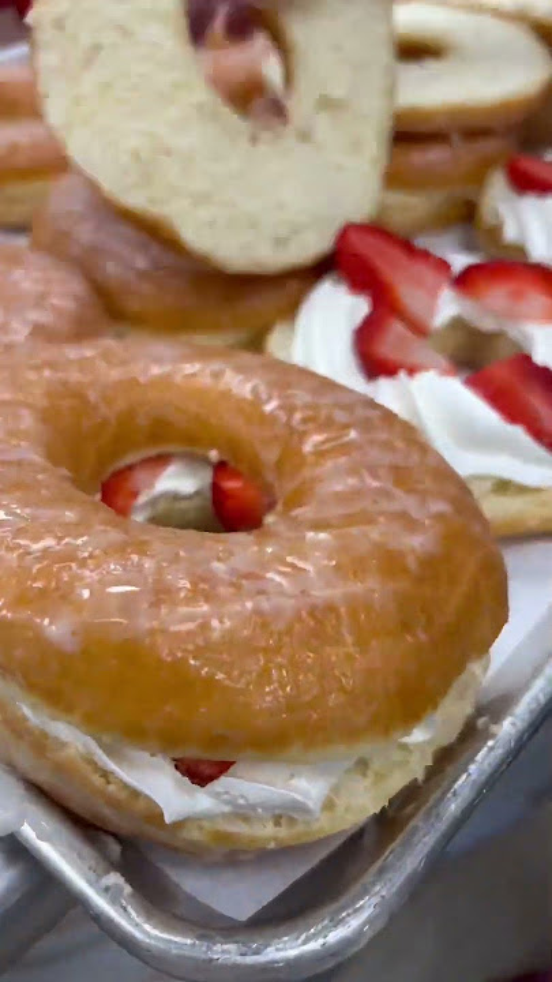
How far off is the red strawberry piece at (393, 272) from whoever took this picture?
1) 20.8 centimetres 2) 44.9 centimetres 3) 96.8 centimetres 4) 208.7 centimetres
2

